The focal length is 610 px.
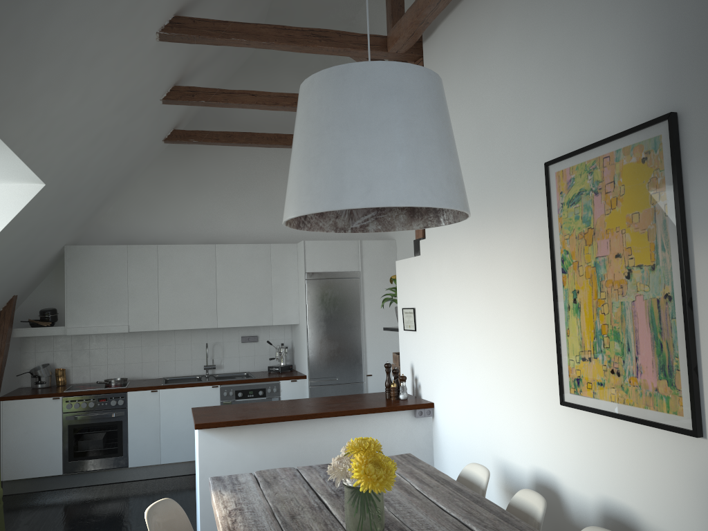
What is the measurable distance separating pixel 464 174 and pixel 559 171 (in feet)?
3.46

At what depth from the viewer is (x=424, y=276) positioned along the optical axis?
4563 mm

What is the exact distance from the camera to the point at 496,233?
355cm

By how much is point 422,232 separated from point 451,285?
682mm

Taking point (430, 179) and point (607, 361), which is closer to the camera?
point (430, 179)

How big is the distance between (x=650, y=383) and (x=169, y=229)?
569cm

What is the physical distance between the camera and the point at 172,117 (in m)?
6.24

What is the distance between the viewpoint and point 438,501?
8.71 feet

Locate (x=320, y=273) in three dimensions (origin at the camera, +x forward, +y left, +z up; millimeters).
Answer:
(6638, 363, -86)

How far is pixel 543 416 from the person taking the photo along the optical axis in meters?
3.13

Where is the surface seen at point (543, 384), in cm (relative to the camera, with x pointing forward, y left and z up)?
(312, -97, -61)

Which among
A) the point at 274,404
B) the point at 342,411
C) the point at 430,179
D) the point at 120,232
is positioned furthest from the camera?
the point at 120,232

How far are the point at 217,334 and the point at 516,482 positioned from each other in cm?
442

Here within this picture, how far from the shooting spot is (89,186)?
5415 mm

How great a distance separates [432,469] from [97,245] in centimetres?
499

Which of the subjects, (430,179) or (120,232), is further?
(120,232)

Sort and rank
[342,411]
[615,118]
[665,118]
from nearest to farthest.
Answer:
[665,118] < [615,118] < [342,411]

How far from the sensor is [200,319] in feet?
21.5

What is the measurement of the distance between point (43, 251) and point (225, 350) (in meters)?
2.24

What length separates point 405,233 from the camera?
21.9 ft

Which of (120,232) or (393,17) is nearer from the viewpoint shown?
(393,17)

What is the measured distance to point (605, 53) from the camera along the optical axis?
8.65 ft

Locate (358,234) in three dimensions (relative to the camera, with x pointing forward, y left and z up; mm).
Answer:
(7615, -56, 391)
